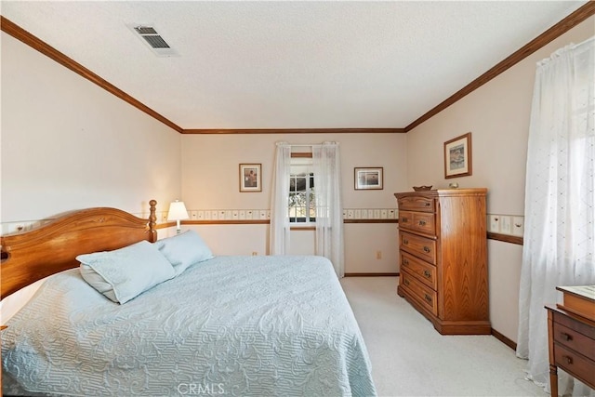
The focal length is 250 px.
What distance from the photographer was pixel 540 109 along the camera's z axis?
1.83 meters

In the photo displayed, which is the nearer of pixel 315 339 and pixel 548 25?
pixel 315 339

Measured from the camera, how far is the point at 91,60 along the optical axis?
209 centimetres

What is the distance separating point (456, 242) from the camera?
245 centimetres

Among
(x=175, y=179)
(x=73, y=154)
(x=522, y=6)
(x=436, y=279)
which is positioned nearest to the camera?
(x=522, y=6)

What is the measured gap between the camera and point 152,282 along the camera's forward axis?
1.85 meters

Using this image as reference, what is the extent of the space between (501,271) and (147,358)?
281 cm

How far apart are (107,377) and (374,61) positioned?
8.93 feet

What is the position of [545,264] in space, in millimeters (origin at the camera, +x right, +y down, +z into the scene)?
(1759, 469, 1794)

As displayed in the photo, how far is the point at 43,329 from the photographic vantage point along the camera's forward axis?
1330 millimetres

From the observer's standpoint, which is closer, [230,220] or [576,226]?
[576,226]

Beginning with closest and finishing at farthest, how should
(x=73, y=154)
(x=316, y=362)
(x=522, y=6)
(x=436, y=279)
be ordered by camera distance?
(x=316, y=362) → (x=522, y=6) → (x=73, y=154) → (x=436, y=279)

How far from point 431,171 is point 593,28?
2.07 metres

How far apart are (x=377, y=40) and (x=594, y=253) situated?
1.94 meters

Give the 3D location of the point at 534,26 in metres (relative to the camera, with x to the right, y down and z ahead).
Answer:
(1.63, -1.19, 1.75)

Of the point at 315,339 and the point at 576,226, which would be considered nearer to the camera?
the point at 315,339

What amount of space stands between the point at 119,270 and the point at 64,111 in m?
1.43

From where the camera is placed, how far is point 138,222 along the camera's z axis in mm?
2752

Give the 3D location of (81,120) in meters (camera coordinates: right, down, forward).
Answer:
(-1.90, -0.69, 2.22)

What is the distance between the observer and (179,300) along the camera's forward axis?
1614 millimetres

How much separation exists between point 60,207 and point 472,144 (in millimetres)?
3832

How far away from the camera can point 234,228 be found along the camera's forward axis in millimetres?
4223

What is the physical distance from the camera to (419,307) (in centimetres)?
285
